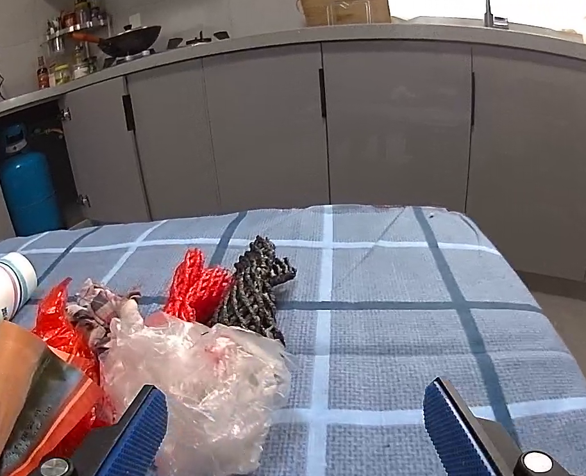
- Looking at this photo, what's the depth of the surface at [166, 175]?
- ~150.2 cm
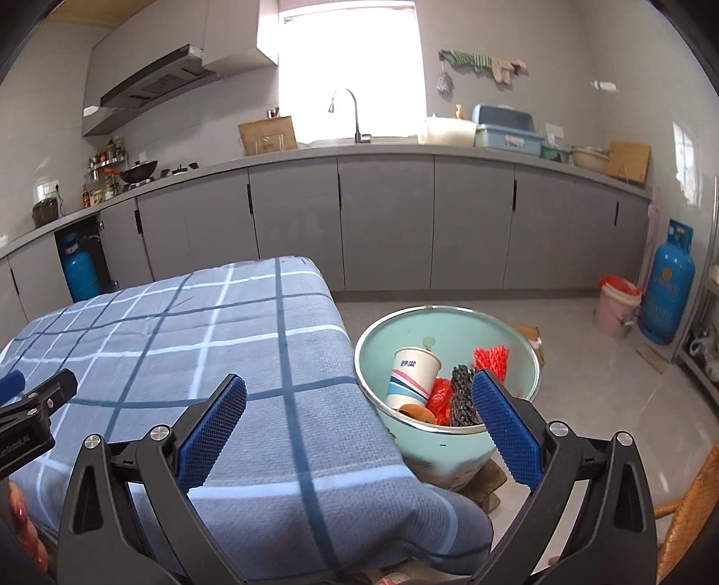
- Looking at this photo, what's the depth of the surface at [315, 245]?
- ~128.9 cm
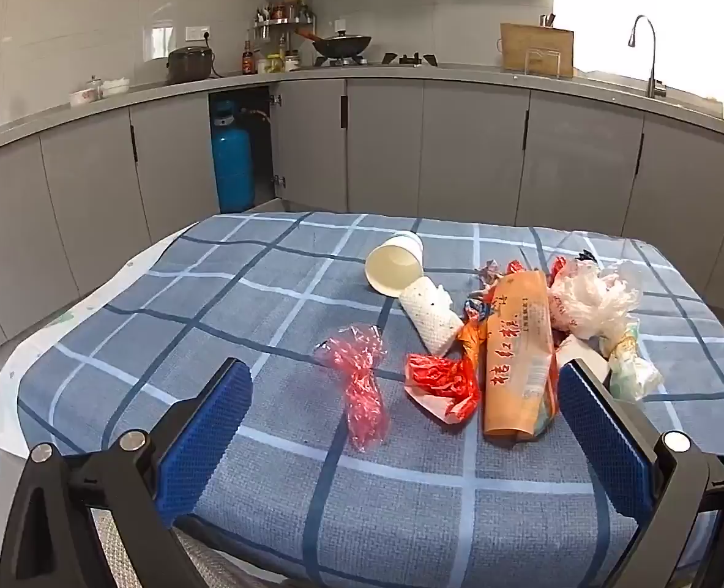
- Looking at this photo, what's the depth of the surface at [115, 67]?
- ~135.9 cm
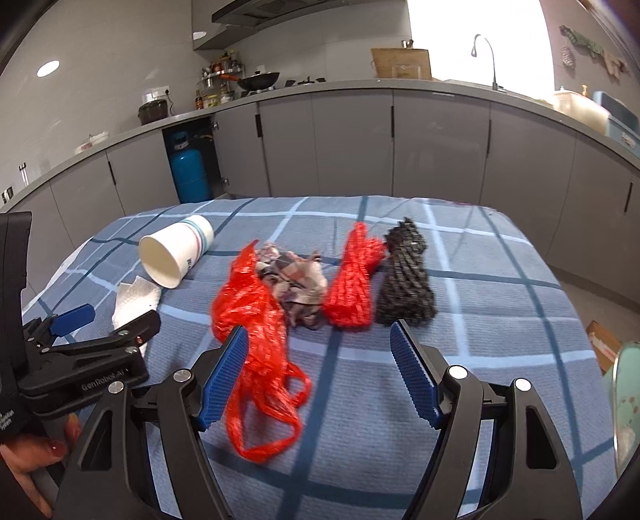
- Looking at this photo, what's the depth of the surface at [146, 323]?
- ~13.6 cm
